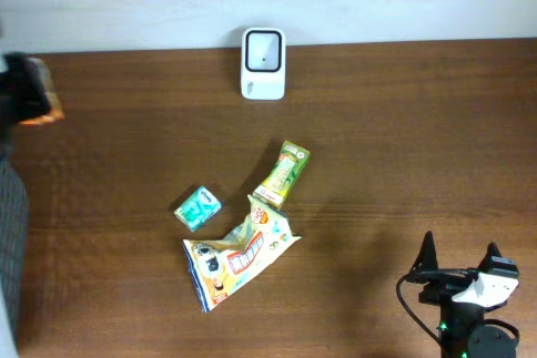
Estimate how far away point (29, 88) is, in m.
0.530
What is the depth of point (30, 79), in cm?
52.6
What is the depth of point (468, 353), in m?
0.594
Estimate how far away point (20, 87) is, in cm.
52.9
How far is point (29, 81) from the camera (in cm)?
52.7
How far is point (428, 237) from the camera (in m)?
0.745
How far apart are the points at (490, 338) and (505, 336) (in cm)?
1.8
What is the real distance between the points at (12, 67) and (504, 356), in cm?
63.1
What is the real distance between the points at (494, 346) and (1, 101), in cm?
60.4
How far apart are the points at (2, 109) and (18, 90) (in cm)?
3.9
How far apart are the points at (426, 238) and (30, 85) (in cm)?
56.2
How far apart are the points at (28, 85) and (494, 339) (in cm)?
59.7
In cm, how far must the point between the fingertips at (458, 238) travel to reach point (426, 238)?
5.4
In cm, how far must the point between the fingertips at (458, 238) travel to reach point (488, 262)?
5.6
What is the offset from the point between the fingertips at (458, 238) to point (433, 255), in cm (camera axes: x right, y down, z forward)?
-5.4, 2.0, -4.5
